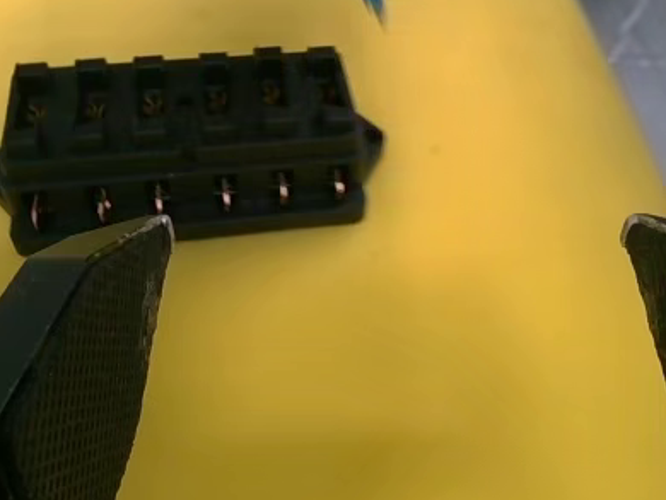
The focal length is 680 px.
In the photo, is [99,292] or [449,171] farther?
[449,171]

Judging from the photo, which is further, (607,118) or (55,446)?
(607,118)

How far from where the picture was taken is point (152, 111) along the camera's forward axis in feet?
0.494

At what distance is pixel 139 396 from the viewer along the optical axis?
90 millimetres

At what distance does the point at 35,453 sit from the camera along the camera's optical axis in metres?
0.062

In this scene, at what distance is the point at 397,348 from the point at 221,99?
0.228 ft

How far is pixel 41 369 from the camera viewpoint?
0.063 metres

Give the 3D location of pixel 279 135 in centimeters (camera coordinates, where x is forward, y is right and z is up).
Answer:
(15.0, -1.2, 2.6)

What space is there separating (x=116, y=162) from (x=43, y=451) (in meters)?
0.091

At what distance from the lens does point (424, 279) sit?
15.9 centimetres

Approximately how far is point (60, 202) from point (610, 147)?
0.478ft

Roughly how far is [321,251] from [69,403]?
9.8 centimetres

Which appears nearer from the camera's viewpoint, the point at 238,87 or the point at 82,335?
the point at 82,335

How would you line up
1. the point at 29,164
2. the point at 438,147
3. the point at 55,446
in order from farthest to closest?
the point at 438,147
the point at 29,164
the point at 55,446

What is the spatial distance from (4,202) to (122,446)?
96 mm

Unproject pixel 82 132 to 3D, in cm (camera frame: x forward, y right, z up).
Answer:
(14.3, -5.4, 2.6)

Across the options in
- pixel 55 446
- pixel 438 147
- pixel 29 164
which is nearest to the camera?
pixel 55 446

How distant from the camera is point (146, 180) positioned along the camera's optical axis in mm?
148

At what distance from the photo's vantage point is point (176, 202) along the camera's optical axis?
15.5cm

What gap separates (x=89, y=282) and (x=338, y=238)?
0.316ft

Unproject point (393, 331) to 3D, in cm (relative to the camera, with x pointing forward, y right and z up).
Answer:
(15.1, 1.3, -1.8)

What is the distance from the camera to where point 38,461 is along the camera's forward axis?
6.3cm

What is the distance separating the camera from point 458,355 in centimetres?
14.7
